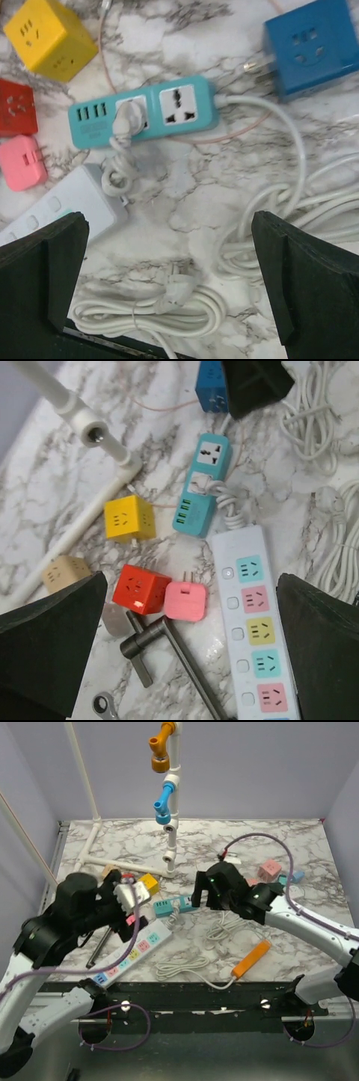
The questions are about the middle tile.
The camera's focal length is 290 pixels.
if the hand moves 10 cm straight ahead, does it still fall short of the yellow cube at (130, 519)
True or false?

True

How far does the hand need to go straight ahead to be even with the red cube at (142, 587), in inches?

Around 5.5 in forward.

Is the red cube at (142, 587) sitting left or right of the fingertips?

The red cube at (142, 587)? left.

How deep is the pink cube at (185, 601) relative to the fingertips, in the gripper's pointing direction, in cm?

Looks like 13.5 cm.

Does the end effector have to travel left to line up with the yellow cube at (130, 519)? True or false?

True

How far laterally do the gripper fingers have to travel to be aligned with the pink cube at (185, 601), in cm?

Best guess: 2.3 cm to the left.

